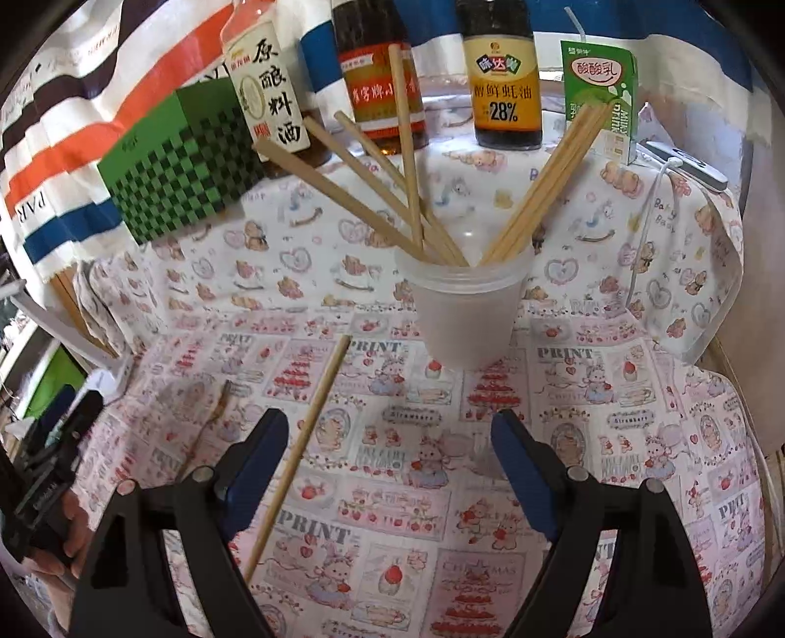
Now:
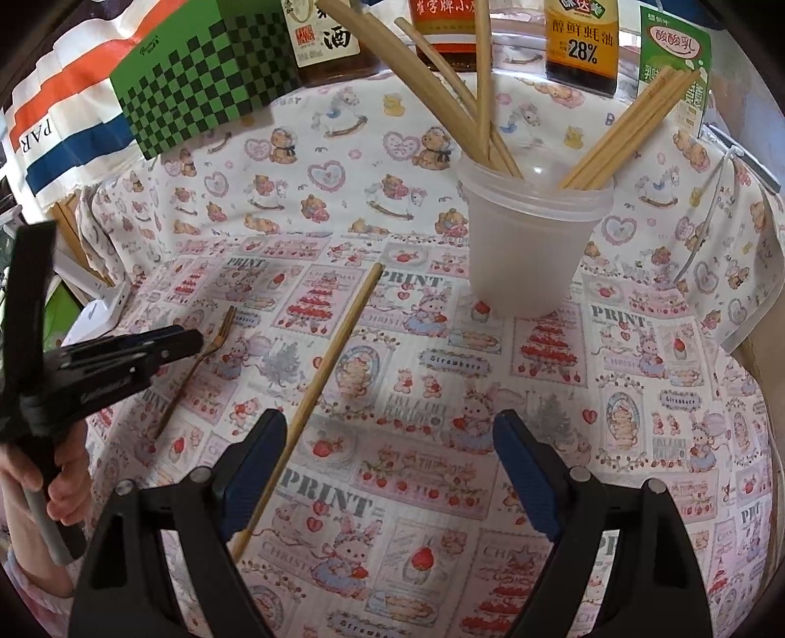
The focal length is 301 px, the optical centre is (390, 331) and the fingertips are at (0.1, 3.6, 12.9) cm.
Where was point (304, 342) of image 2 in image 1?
[289, 408]
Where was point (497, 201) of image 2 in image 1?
[429, 286]
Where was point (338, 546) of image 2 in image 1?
[326, 568]
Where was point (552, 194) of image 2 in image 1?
[475, 272]
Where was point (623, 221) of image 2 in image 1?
[564, 262]
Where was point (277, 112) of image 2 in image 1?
[247, 207]
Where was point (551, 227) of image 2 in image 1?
[478, 298]
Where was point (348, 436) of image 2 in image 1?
[328, 482]
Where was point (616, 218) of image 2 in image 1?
[557, 261]
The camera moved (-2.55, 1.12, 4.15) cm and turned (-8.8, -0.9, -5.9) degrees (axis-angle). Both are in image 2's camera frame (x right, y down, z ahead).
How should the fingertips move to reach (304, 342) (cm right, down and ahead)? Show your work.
In image 1: (289, 408)
Lens distortion: too large to triangulate
Depth ≈ 20.6 cm
Right of the camera ≈ -6.1 cm
Down from the camera ≈ 0.8 cm
From the fingertips = (right, down, depth) - fingertips = (-6.1, 0.8, 20.6) - (0.1, 3.6, 12.9) = (-6.2, -2.8, 7.7) cm
Between the fingers? no
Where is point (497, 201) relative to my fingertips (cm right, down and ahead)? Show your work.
In image 1: (429, 286)
Lens distortion: too large to triangulate
Depth ≈ 13.2 cm
Right of the camera ≈ 5.3 cm
Down from the camera ≈ -6.4 cm
From the fingertips = (right, down, depth) - fingertips = (5.3, -6.4, 13.2) - (0.1, 3.6, 12.9) = (5.2, -10.0, 0.3) cm
Between the fingers? no
